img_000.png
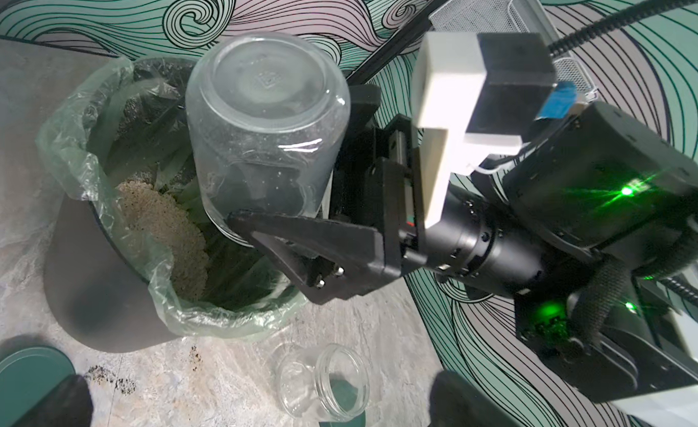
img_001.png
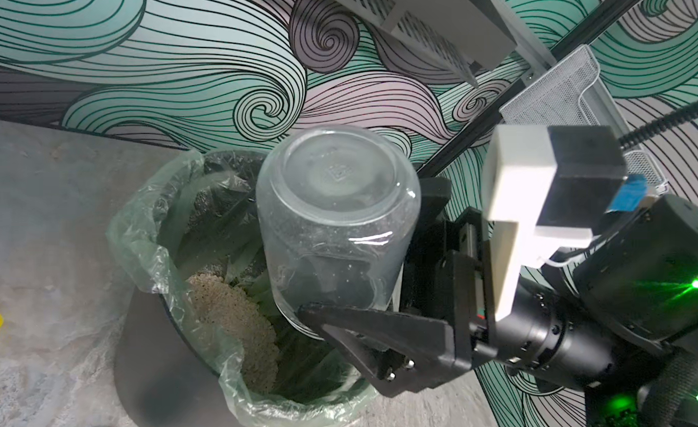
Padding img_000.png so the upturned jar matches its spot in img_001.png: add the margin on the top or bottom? top
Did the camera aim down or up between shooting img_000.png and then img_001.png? up
